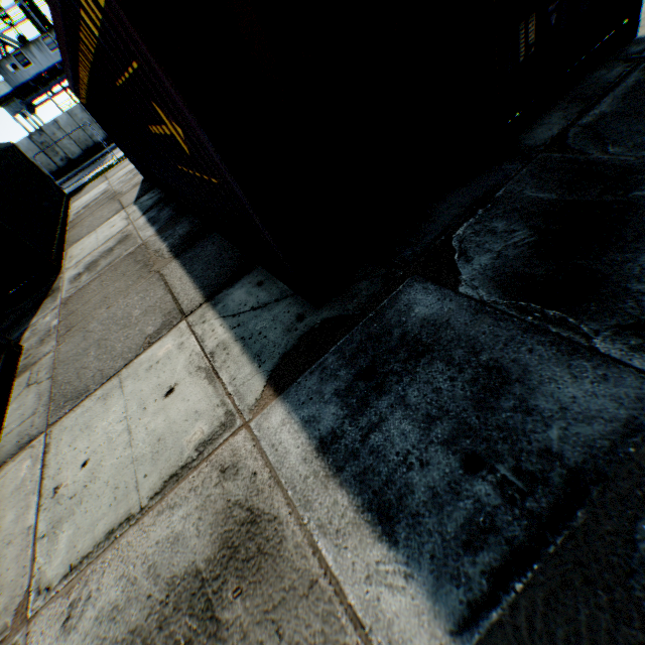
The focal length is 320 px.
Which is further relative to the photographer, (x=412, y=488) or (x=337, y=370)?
(x=337, y=370)

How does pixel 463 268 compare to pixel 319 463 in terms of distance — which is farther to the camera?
pixel 463 268

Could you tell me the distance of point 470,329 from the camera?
2.39 meters

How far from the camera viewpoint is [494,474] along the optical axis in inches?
69.6

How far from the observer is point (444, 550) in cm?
165

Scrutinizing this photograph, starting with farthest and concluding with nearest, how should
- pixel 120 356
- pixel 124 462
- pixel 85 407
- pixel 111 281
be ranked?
1. pixel 111 281
2. pixel 120 356
3. pixel 85 407
4. pixel 124 462

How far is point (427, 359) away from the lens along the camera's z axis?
93.6 inches

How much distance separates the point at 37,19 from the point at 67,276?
38.1 meters

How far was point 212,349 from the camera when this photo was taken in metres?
3.54

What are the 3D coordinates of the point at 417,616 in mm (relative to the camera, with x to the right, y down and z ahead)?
(454, 1399, 1536)

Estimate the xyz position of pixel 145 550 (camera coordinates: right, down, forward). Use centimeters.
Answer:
(-128, 165, 234)

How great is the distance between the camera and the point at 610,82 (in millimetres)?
3633

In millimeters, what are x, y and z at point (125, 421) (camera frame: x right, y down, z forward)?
(-2058, 1037, 3369)

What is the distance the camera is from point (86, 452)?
332 cm

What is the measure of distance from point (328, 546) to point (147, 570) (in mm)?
1360

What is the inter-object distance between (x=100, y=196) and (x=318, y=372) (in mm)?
15285

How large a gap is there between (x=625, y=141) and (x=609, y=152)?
0.60 ft

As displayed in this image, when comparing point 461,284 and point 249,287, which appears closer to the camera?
point 461,284

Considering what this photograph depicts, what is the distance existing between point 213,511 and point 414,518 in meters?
1.42

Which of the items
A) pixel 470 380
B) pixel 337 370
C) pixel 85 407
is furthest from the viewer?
pixel 85 407

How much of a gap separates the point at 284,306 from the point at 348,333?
929mm

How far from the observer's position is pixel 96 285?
648cm

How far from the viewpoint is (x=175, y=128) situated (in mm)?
2912
